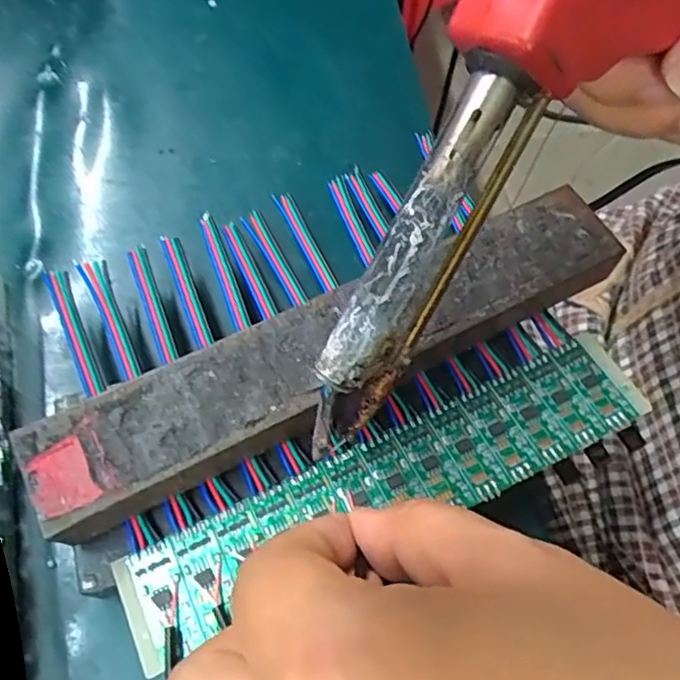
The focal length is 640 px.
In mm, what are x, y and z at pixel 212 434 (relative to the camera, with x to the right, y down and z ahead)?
(-35, 26, 176)

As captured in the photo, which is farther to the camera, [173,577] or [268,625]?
[173,577]

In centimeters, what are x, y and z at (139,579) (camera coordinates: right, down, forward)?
(-5.5, 6.6, 17.6)

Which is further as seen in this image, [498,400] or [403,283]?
[498,400]

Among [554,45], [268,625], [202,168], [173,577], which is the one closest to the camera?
[268,625]

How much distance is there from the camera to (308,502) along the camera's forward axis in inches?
7.38

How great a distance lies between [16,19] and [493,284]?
243 millimetres

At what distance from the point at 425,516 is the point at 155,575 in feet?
0.261

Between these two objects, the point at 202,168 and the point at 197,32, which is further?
the point at 197,32

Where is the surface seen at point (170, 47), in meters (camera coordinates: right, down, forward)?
(-0.074, -0.128, 0.282)

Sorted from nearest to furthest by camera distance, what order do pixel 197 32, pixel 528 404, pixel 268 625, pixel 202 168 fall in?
1. pixel 268 625
2. pixel 528 404
3. pixel 202 168
4. pixel 197 32

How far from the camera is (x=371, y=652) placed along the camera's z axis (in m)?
0.093

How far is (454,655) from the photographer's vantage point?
95 mm

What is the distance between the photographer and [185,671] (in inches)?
5.17

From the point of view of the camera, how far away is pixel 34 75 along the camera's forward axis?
27.1 centimetres

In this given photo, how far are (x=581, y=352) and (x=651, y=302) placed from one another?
0.311 ft

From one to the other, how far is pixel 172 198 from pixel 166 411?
4.23 inches

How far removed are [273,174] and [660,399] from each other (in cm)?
18.4

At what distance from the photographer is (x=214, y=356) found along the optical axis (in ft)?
0.610

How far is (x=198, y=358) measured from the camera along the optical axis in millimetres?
185

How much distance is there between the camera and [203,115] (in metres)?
0.268

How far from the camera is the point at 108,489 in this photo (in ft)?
0.551

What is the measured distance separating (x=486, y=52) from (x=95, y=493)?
0.144m
